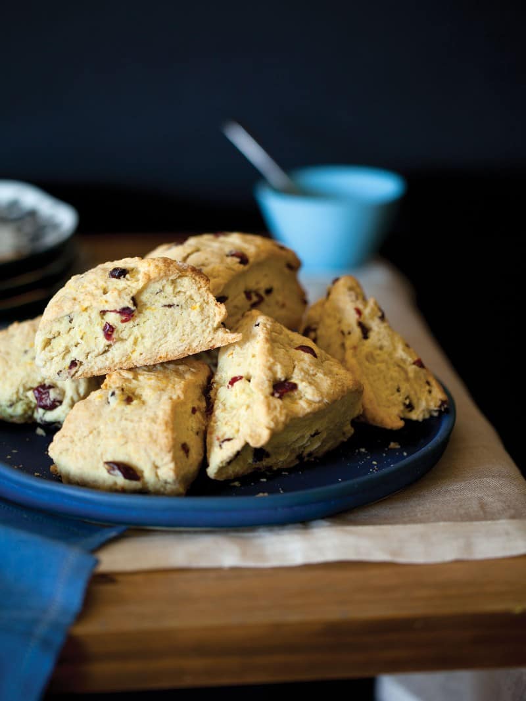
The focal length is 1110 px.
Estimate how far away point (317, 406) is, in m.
0.534
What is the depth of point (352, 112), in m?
0.872
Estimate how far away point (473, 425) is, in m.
0.598
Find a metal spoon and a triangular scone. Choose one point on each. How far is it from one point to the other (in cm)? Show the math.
Metal spoon: at (260, 158), depth ≈ 80.8 cm
Triangular scone: at (129, 318), depth ≈ 54.4 cm
Difference in the image plane ≈ 13.9 cm
Depth difference = 80.8 - 54.4 = 26.4 cm
Straight-line distance = sqrt(difference in the image plane^2 + depth difference^2) = sqrt(13.9^2 + 26.4^2) = 29.8 cm
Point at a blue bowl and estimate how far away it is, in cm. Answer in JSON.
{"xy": [333, 213], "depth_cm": 77.5}
